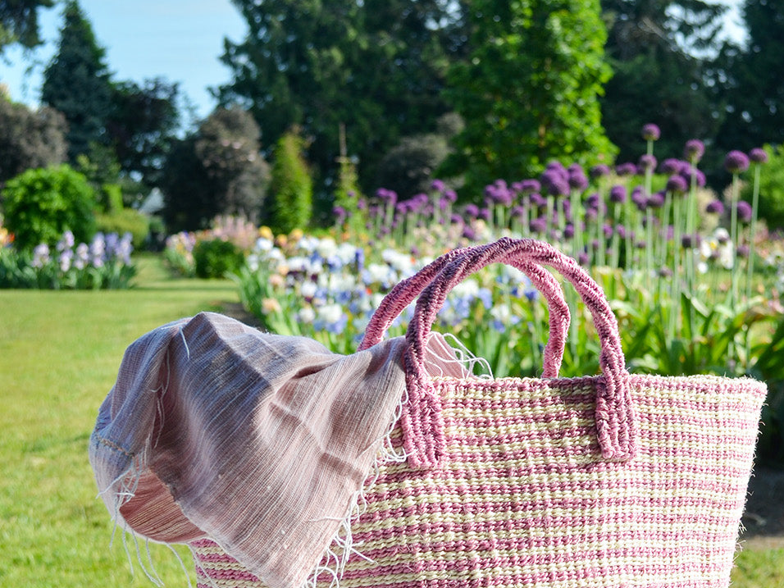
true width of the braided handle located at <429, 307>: 0.2 metres.
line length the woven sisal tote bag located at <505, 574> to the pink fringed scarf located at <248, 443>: 0.2 metres.
